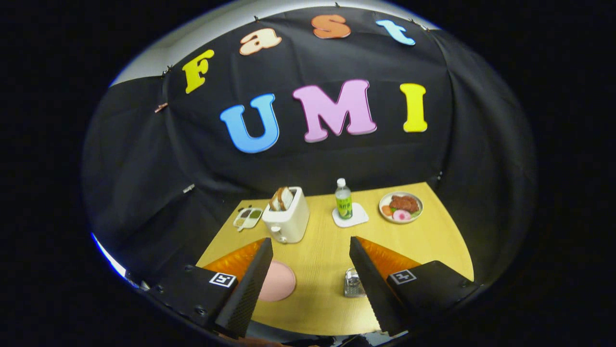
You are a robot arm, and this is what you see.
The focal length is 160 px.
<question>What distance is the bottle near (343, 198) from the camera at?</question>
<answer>Depth: 57.4 centimeters.</answer>
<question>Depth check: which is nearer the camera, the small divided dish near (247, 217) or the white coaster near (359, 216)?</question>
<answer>The white coaster is closest.</answer>
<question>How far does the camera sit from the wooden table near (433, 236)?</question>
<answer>It's roughly 42.6 centimeters from the lens.</answer>
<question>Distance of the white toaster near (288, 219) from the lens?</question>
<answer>Somewhere near 52.9 centimeters.</answer>
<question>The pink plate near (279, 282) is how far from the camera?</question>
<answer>Around 42.7 centimeters.</answer>
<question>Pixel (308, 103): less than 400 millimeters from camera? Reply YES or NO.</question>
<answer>NO</answer>
